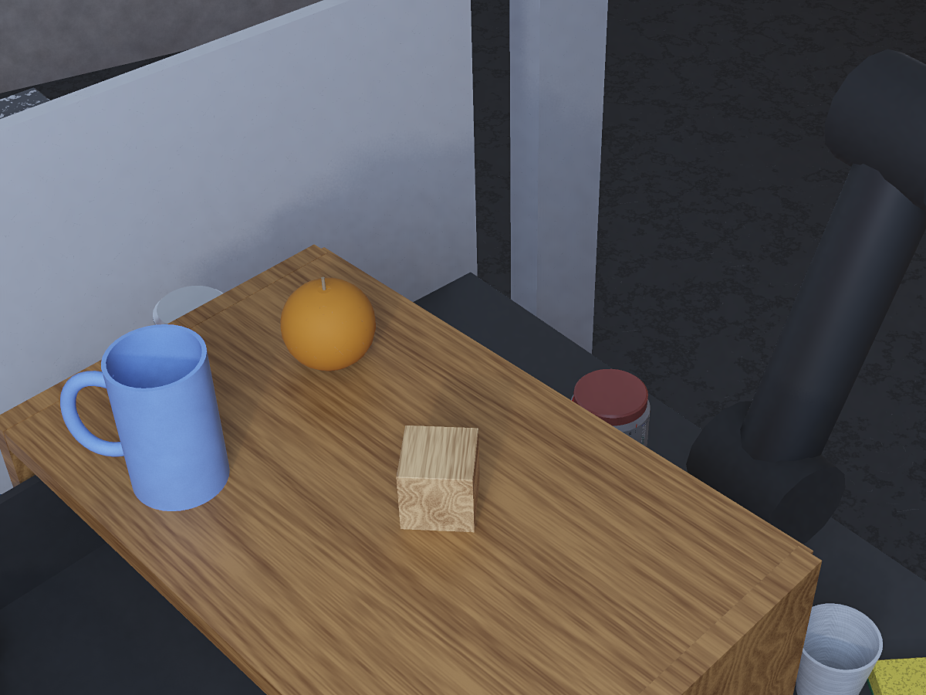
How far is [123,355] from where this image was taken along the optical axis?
86.4cm

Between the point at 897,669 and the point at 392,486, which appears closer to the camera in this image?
the point at 392,486

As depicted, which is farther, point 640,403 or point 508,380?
point 640,403

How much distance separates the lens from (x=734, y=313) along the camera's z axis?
3171mm

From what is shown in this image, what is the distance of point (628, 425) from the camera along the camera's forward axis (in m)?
1.387

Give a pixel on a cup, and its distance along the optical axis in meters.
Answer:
(837,649), 1.280 meters

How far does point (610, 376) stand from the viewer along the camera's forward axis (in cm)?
142.3

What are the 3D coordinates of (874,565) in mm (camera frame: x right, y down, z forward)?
(432, 229, 1398)

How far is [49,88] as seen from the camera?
13.539 ft

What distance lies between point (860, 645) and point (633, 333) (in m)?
1.894

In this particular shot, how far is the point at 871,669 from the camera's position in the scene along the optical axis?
121.5cm

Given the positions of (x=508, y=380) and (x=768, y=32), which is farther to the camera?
(x=768, y=32)

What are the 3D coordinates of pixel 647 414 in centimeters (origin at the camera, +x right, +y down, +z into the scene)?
(19.4, 7.0, 140.3)

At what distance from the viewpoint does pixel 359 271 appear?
1089 mm

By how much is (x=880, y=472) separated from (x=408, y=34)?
164.9 cm

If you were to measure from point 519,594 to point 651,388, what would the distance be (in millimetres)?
2184

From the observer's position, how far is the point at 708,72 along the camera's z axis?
13.433 ft

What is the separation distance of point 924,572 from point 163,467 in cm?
202.8

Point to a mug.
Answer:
(158, 418)
